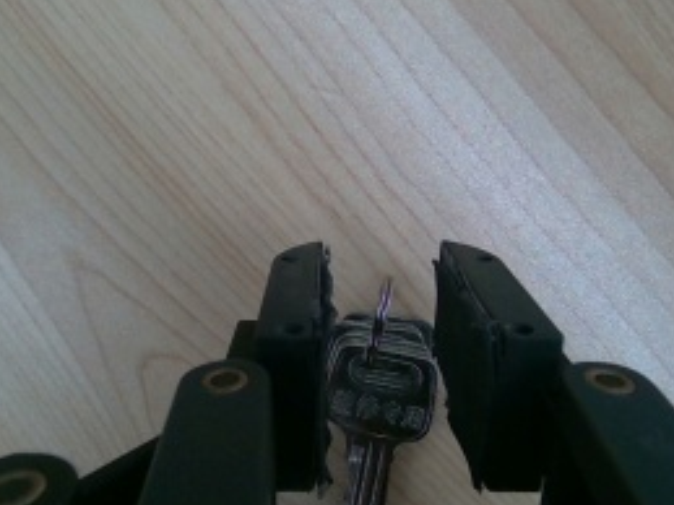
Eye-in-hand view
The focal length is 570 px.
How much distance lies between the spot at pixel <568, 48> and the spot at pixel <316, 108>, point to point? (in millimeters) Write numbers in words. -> sixty-one millimetres
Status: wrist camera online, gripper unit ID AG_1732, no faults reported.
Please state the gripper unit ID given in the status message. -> The gripper unit ID is AG_1732.
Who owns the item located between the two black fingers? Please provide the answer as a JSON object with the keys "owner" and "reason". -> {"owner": null, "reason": "The owner cannot be determined from the photograph."}
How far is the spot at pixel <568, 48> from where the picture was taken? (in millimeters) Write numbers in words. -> one hundred thirty-three millimetres
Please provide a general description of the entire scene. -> Two black gripper fingers extend into view from the lower part of the image above a pale surface with a wood-grain pattern. Between the fingers lie metal keys with dark heads, held together by a thin metal ring. The remainder of the surface is clear.
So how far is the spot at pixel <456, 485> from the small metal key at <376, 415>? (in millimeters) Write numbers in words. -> thirty-one millimetres
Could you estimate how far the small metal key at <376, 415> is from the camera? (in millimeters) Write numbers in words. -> one hundred twenty-three millimetres
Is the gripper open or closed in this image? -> The gripper is open, as its two fingers are visibly apart.
